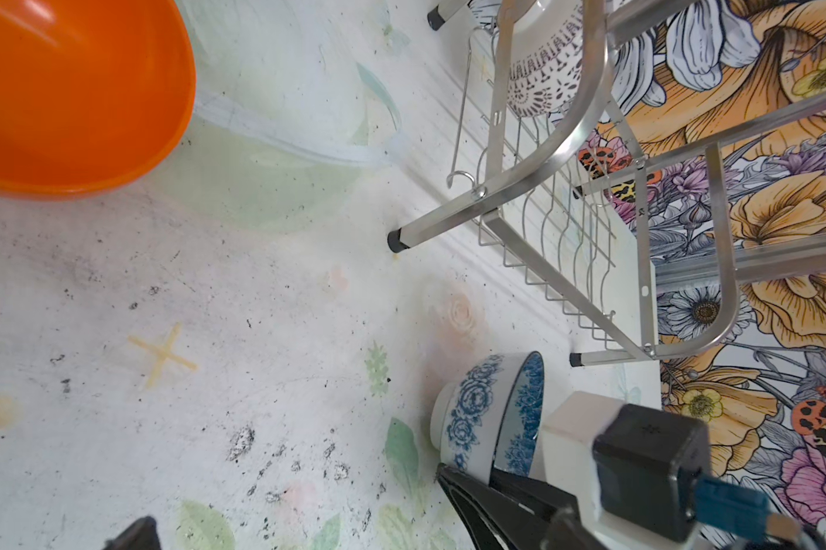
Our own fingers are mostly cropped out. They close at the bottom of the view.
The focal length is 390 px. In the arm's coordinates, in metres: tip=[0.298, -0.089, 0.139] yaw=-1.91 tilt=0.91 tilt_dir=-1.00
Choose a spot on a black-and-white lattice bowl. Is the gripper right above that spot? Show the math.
Black-and-white lattice bowl: at (537, 58)
Where the gripper would land: (186, 476)
Error right in the picture ≈ 0.201 m
Error up in the picture ≈ 0.269 m
Picture right, in the arm's axes = (cos(yaw), sin(yaw)) = (cos(-1.91), sin(-1.91)) = (-0.333, -0.943)
Picture up, in the arm's axes = (-sin(yaw), cos(yaw)) = (0.943, -0.333)
Move = error right × picture right + error up × picture up = 0.201 × (-0.333, -0.943) + 0.269 × (0.943, -0.333) = (0.187, -0.279) m
New position = tip + move = (0.298, -0.089) + (0.187, -0.279) = (0.485, -0.368) m
Distance to move = √(0.187² + (-0.279)²) = 0.336 m
Lined up (within 0.02 m)? 0.336 ≥ 0.02, so no
